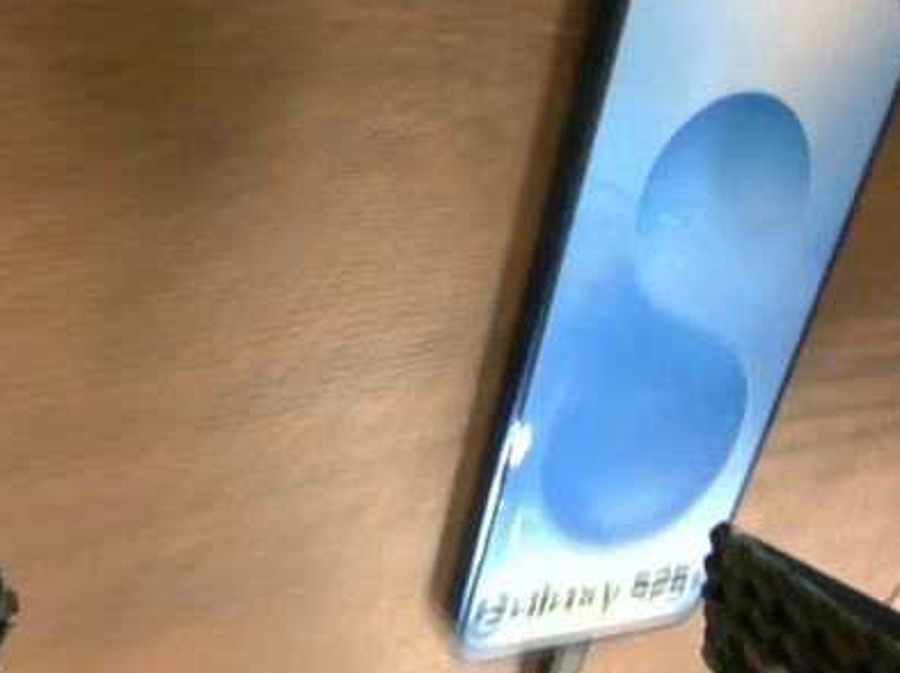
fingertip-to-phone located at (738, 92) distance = 10.9 cm.
